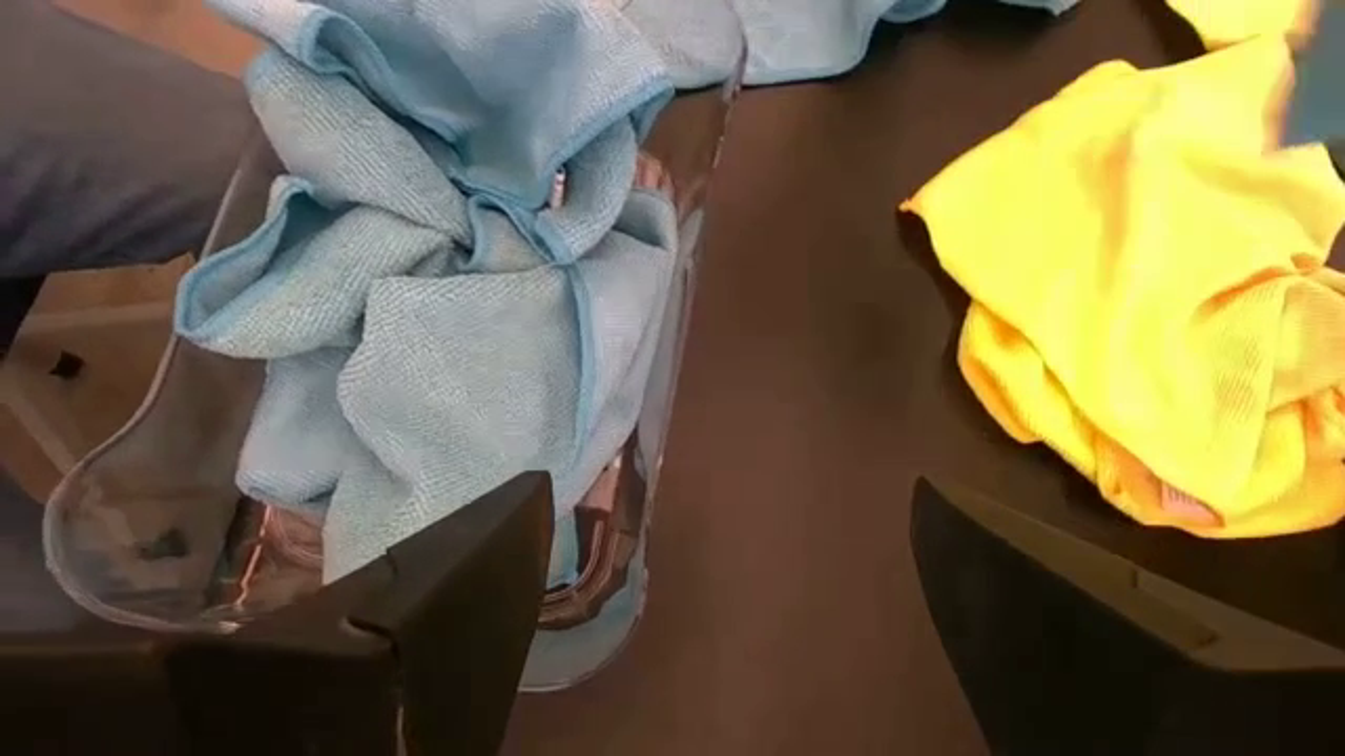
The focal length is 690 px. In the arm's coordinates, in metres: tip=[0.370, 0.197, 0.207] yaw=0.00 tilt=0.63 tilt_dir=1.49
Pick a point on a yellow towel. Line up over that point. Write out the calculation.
Yellow towel: pixel (1131, 234)
Where the gripper would land: (676, 543)
Offset right in the image ≈ 0.217 m
Offset up in the image ≈ 0.143 m
Image right, in the arm's axes = (cos(yaw), sin(yaw)) = (cos(0.00), sin(0.00)) = (1.000, 0.000)
Image up, in the arm's axes = (-sin(yaw), cos(yaw)) = (0.000, 1.000)
Move = offset right × image right + offset up × image up = 0.217 × (1.000, 0.000) + 0.143 × (0.000, 1.000) = (0.217, 0.143) m
New position = tip + move = (0.370, 0.197) + (0.217, 0.143) = (0.587, 0.340) m
Length of the move = √(0.217² + 0.143²) = 0.260 m
Lined up before moving (within 0.02 m)? 0.260 ≥ 0.02, so no
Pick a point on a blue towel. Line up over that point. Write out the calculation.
Blue towel: pixel (442, 303)
Where the gripper would land: (676, 543)
Offset right in the image ≈ -0.078 m
Offset up in the image ≈ 0.067 m
Image right, in the arm's axes = (cos(yaw), sin(yaw)) = (cos(0.00), sin(0.00)) = (1.000, 0.000)
Image up, in the arm's axes = (-sin(yaw), cos(yaw)) = (0.000, 1.000)
Move = offset right × image right + offset up × image up = -0.078 × (1.000, 0.000) + 0.067 × (0.000, 1.000) = (-0.078, 0.067) m
New position = tip + move = (0.370, 0.197) + (-0.078, 0.067) = (0.292, 0.264) m
Length of the move = √((-0.078)² + 0.067²) = 0.103 m
Lined up before moving (within 0.02 m)? 0.103 ≥ 0.02, so no
